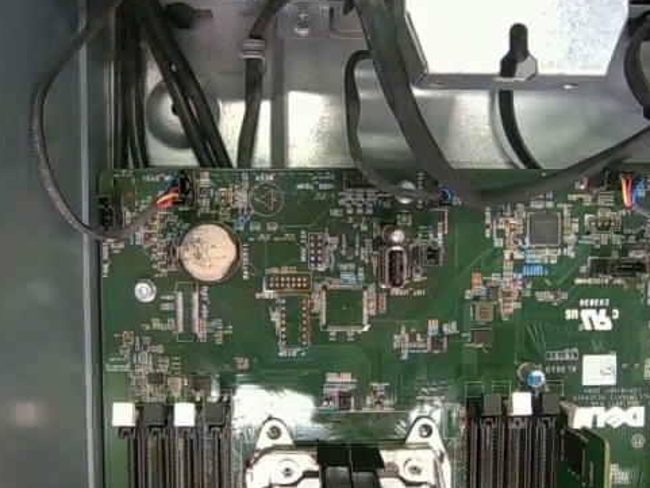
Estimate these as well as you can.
<question>How far is the surface at (511, 368) from me, looking through this camera? Answer in a sentence.</question>
<answer>The distance between the lens and the surface at (511, 368) is 20.0 cm.</answer>
<question>How far apart, point to point, are the surface at (431, 276) and the surface at (111, 41)? Answer in a sentence.</question>
<answer>A straight line from the surface at (431, 276) to the surface at (111, 41) would be 15.1 cm long.</answer>
<question>What is the depth value of the surface at (337, 456)? Answer in a sentence.</question>
<answer>Relative to the camera, the surface at (337, 456) sits at a depth of 14.6 cm.</answer>
<question>In this picture, how far from the camera is the surface at (580, 310)? Answer in a sentence.</question>
<answer>The z-distance from the camera to the surface at (580, 310) is 20.1 cm.</answer>
